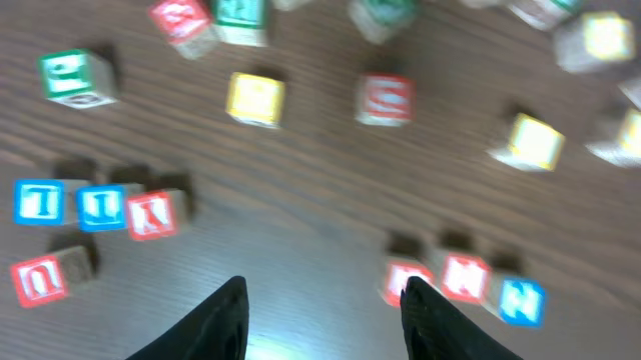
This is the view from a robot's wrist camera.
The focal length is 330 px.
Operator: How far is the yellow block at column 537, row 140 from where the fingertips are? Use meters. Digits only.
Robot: 0.228
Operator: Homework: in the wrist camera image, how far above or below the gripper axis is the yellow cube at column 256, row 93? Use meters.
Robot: up: 0.027
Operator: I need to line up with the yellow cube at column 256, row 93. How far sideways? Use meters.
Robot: left: 0.046
